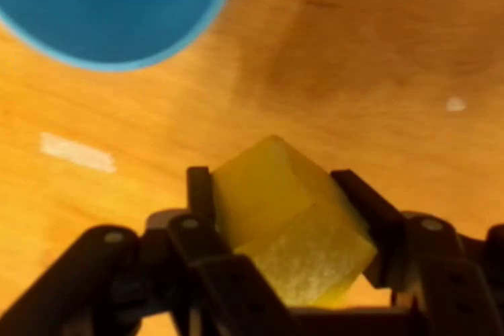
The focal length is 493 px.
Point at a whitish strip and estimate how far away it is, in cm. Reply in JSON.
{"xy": [77, 154], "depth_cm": 27.0}
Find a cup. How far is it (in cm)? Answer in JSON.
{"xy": [107, 17], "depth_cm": 17.5}
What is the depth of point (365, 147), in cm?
23.2
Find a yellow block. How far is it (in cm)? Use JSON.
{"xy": [295, 218], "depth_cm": 12.6}
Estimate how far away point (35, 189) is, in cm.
29.1
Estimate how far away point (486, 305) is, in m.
0.088
